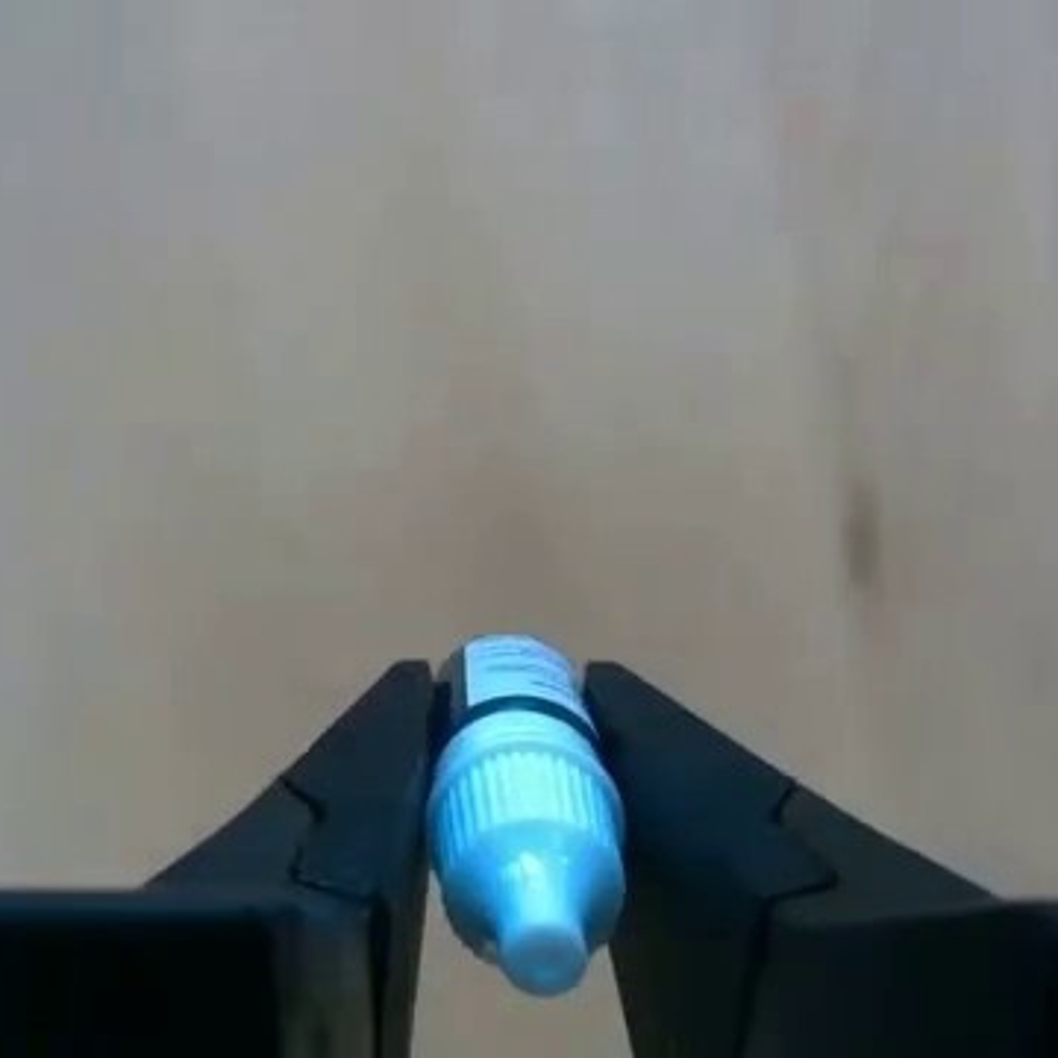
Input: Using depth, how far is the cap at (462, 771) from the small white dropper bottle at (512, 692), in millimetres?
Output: 13 millimetres
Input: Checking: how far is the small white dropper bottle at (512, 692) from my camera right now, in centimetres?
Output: 8.9 centimetres
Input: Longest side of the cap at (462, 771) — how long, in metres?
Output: 0.023 metres
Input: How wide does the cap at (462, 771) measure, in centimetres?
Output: 1.5 centimetres
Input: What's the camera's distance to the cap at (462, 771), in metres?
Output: 0.079 metres
